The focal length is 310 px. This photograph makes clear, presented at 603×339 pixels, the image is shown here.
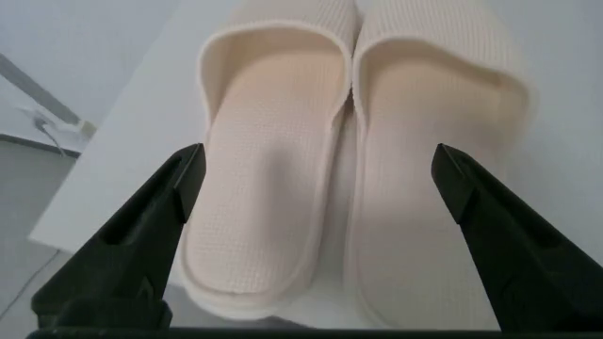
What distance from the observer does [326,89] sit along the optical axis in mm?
215

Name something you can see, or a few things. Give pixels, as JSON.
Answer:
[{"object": "cream slippers", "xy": [273, 169]}]

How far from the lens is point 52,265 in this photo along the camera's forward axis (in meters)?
0.987

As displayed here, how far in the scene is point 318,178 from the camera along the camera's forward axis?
0.185m
